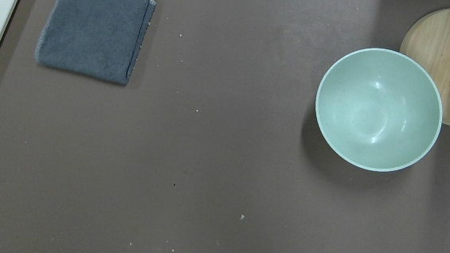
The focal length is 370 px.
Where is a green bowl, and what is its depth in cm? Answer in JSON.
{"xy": [379, 106], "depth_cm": 43.5}
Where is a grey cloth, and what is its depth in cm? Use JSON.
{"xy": [92, 34], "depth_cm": 47.0}
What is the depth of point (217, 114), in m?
0.45
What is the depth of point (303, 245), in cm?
42.0
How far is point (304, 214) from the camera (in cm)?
42.6
